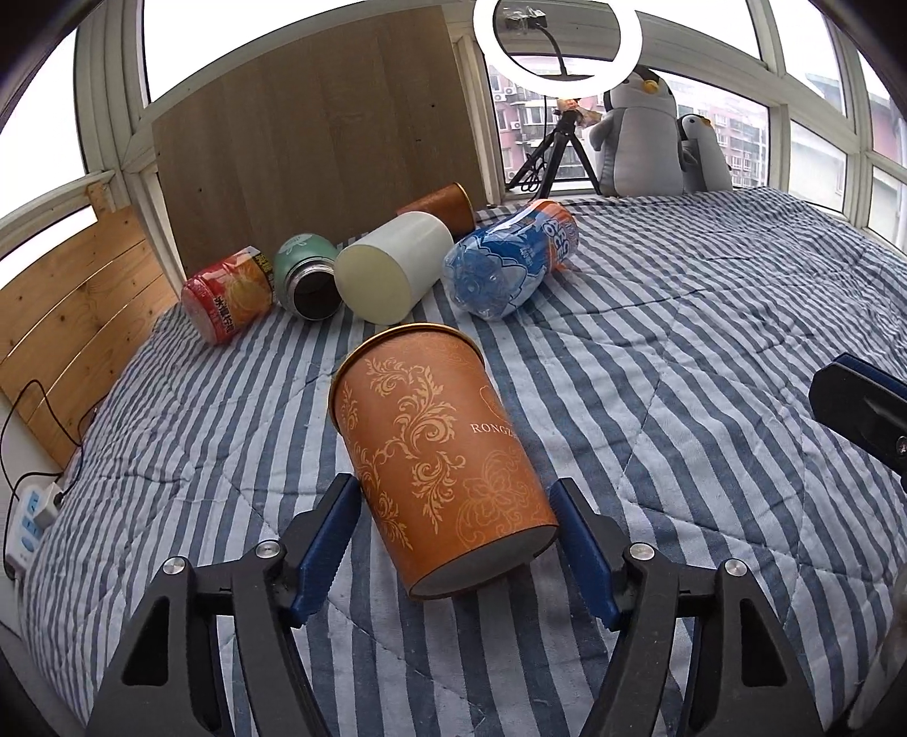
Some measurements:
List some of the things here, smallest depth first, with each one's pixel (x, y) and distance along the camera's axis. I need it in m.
blue plastic bottle: [491, 272]; 0.224 m
white paper cup: [383, 274]; 0.249 m
green metal thermos: [304, 265]; 0.272 m
black tripod: [564, 132]; 0.439 m
penguin plush toy: [637, 140]; 0.444 m
penguin plush toy: [706, 168]; 0.467 m

